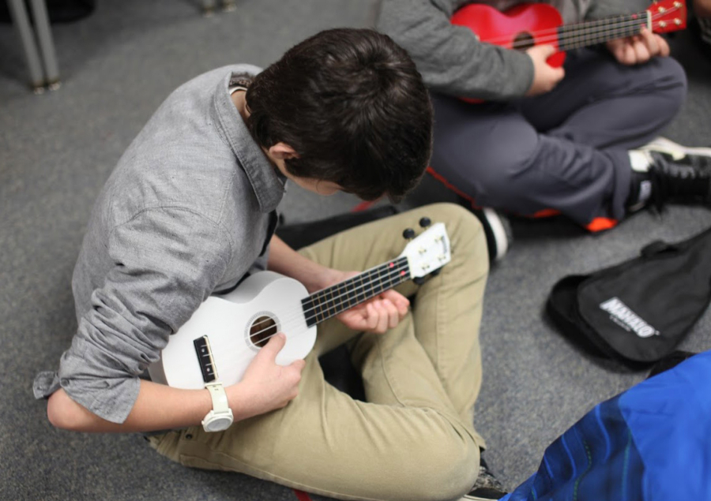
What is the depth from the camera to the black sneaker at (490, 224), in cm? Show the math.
Edge pixels: (461, 198), (495, 264)
Physical size across the line of sight ≈ 15.6 cm
Size in the image = √((495 - 461)² + (264 - 198)²) = 74 px
Focal length ≈ 670 px
Distance from the camera = focal length × physical size / size in the image = 670 × 15.6 / 74 = 141.2 cm
